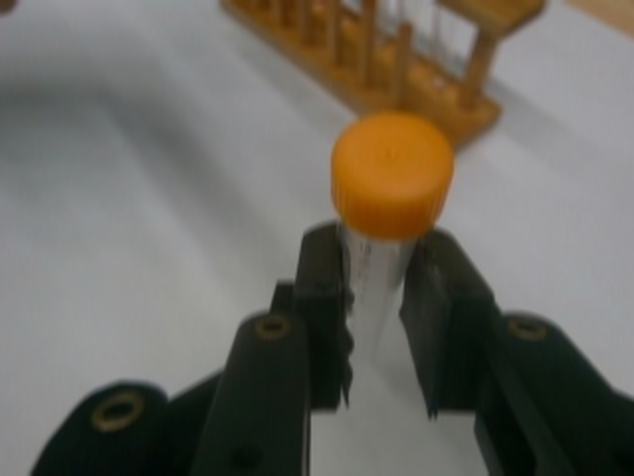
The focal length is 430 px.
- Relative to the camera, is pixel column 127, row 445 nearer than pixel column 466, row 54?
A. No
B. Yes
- B
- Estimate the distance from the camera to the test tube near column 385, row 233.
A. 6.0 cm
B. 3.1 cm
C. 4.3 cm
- A
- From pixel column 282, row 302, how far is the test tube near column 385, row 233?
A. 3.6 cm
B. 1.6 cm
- A
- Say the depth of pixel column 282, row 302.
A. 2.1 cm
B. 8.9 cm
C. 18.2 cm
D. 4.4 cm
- B
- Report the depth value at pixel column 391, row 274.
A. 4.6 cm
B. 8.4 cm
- B
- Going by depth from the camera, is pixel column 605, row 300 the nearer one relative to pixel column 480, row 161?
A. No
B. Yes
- B
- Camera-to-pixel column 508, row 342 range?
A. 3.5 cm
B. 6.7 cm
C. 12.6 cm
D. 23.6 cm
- B
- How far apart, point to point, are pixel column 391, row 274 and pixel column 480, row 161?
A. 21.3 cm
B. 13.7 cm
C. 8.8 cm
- A
